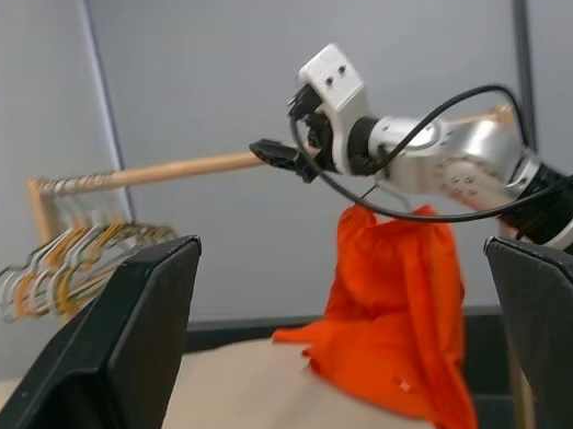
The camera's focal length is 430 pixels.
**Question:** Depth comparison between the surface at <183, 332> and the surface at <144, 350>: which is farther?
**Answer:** the surface at <183, 332>

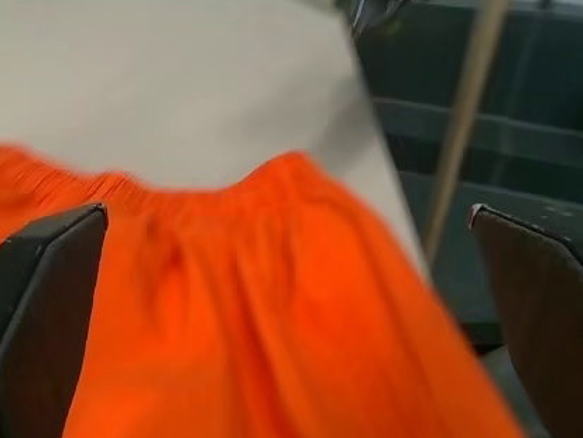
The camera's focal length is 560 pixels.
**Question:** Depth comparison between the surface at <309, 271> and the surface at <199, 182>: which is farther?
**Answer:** the surface at <199, 182>

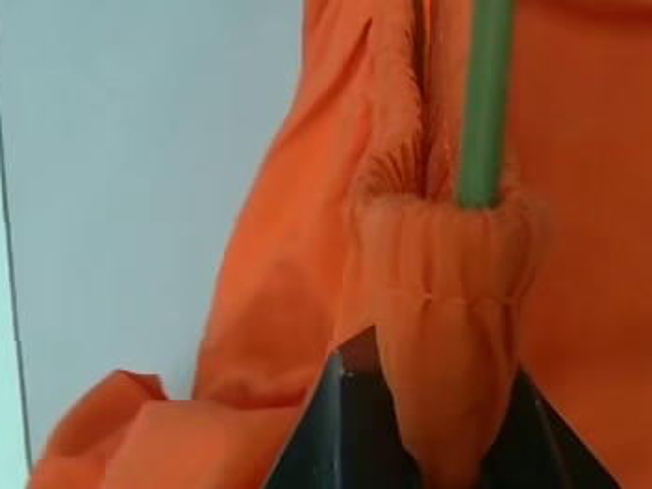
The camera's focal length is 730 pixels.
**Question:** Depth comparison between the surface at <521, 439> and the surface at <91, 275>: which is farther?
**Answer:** the surface at <91, 275>

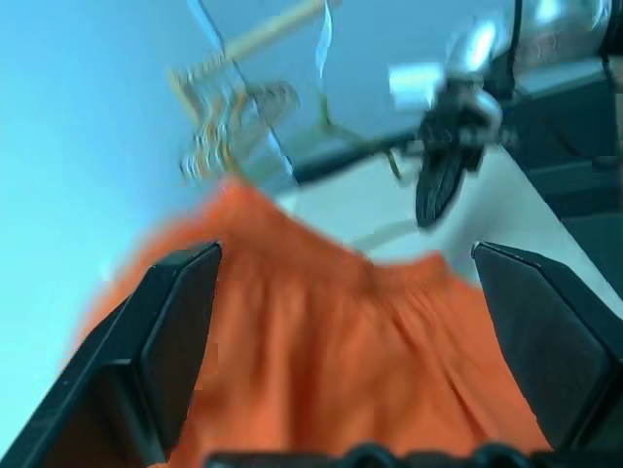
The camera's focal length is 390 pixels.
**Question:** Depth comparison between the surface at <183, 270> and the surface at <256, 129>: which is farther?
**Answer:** the surface at <256, 129>

